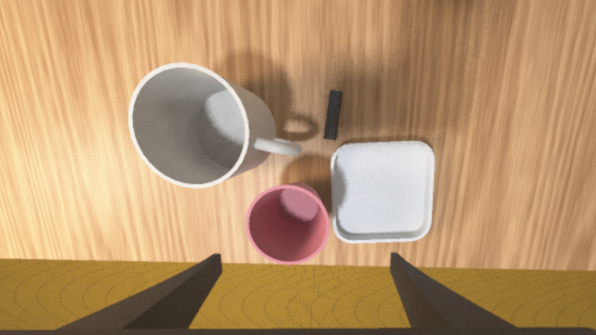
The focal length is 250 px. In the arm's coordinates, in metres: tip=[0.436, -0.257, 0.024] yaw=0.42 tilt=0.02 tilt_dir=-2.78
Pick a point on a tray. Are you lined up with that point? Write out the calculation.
Tray: pixel (382, 191)
Where the gripper would land: (317, 202)
Gap right in the picture ≈ 0.072 m
Gap up in the picture ≈ -0.006 m (as if seen from straight overhead; perspective puts the point's pixel above the landing spot)
Picture right, in the arm's axes = (cos(yaw), sin(yaw)) = (cos(0.42), sin(0.42)) = (0.913, 0.408)
Picture up, in the arm's axes = (-sin(yaw), cos(yaw)) = (-0.408, 0.913)
Move = gap right × picture right + gap up × picture up = 0.072 × (0.913, 0.408) + (-0.006) × (-0.408, 0.913) = (0.068, 0.024) m
New position = tip + move = (0.436, -0.257) + (0.068, 0.024) = (0.504, -0.233) m
Length of the move = √(0.068² + 0.024²) = 0.072 m
Lined up (within 0.02 m)? 0.072 ≥ 0.02, so no
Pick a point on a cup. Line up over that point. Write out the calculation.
Cup: pixel (287, 223)
Where the gripper would land: (317, 202)
Gap right in the picture ≈ -0.040 m
Gap up in the picture ≈ -0.045 m
Picture right, in the arm's axes = (cos(yaw), sin(yaw)) = (cos(0.42), sin(0.42)) = (0.913, 0.408)
Picture up, in the arm's axes = (-sin(yaw), cos(yaw)) = (-0.408, 0.913)
Move = gap right × picture right + gap up × picture up = -0.040 × (0.913, 0.408) + (-0.045) × (-0.408, 0.913) = (-0.018, -0.057) m
New position = tip + move = (0.436, -0.257) + (-0.018, -0.057) = (0.418, -0.314) m
Length of the move = √((-0.018)² + (-0.057)²) = 0.060 m
Lined up before moving (within 0.02 m)? 0.060 ≥ 0.02, so no
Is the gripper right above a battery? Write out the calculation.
Battery: pixel (333, 114)
Where the gripper would land: (317, 202)
Gap right in the picture ≈ 0.014 m
Gap up in the picture ≈ 0.079 m
Picture right, in the arm's axes = (cos(yaw), sin(yaw)) = (cos(0.42), sin(0.42)) = (0.913, 0.408)
Picture up, in the arm's axes = (-sin(yaw), cos(yaw)) = (-0.408, 0.913)
Move = gap right × picture right + gap up × picture up = 0.014 × (0.913, 0.408) + 0.079 × (-0.408, 0.913) = (-0.019, 0.078) m
New position = tip + move = (0.436, -0.257) + (-0.019, 0.078) = (0.417, -0.179) m
Length of the move = √((-0.019)² + 0.078²) = 0.080 m
Lined up (within 0.02 m)? 0.080 ≥ 0.02, so no
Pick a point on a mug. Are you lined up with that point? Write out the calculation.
Mug: pixel (200, 126)
Where the gripper would land: (317, 202)
Gap right in the picture ≈ -0.133 m
Gap up in the picture ≈ 0.067 m
Picture right, in the arm's axes = (cos(yaw), sin(yaw)) = (cos(0.42), sin(0.42)) = (0.913, 0.408)
Picture up, in the arm's axes = (-sin(yaw), cos(yaw)) = (-0.408, 0.913)
Move = gap right × picture right + gap up × picture up = -0.133 × (0.913, 0.408) + 0.067 × (-0.408, 0.913) = (-0.149, 0.007) m
New position = tip + move = (0.436, -0.257) + (-0.149, 0.007) = (0.287, -0.250) m
Length of the move = √((-0.149)² + 0.007²) = 0.149 m
Lined up (within 0.02 m)? 0.149 ≥ 0.02, so no
